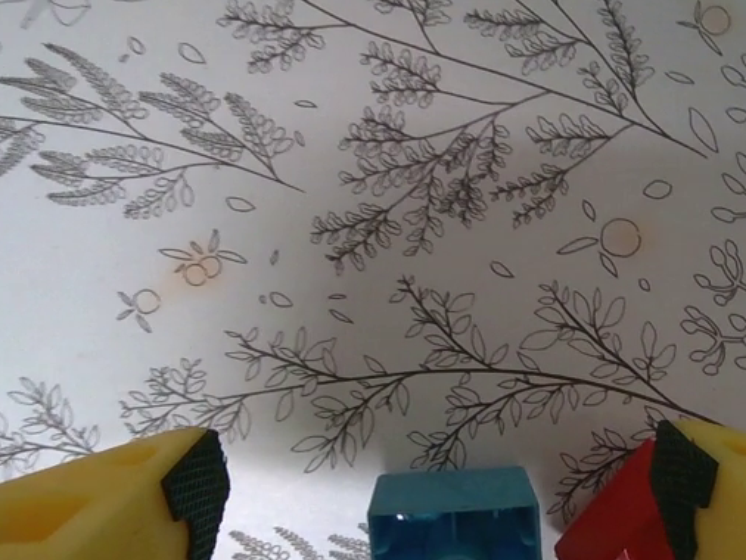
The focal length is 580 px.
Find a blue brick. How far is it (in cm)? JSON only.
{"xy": [445, 528], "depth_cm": 11.1}
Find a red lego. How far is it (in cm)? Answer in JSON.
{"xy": [615, 546], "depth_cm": 10.7}
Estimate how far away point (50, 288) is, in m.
0.131
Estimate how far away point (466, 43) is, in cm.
13.2
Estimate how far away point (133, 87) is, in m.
0.132
